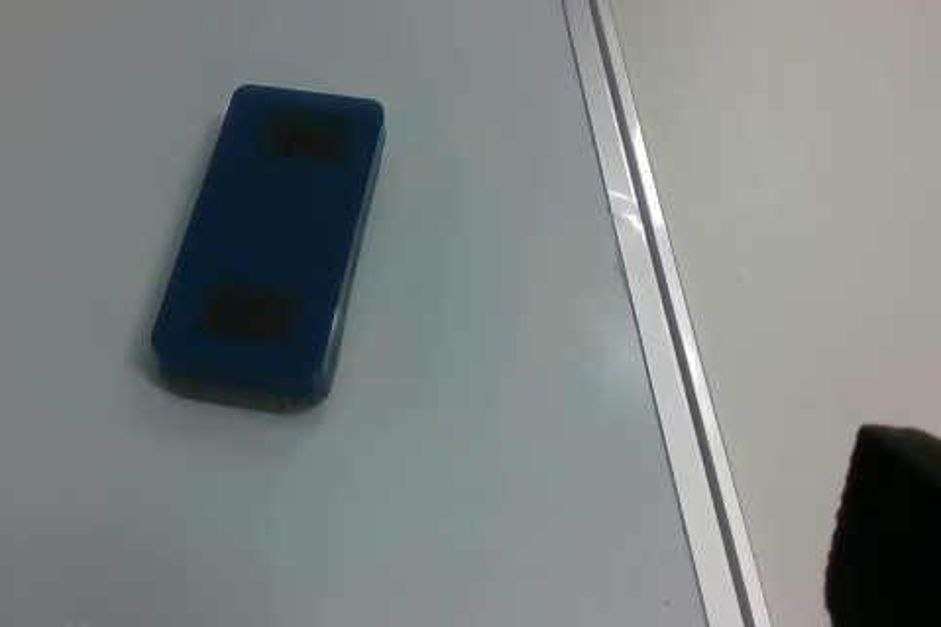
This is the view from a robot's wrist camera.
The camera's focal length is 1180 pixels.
> Judging by the image, how wide do you think the blue eraser is? Don't use digits.
Six centimetres.
> Give the depth of the blue eraser relative to the camera. Don't use digits.
Thirty-eight centimetres.
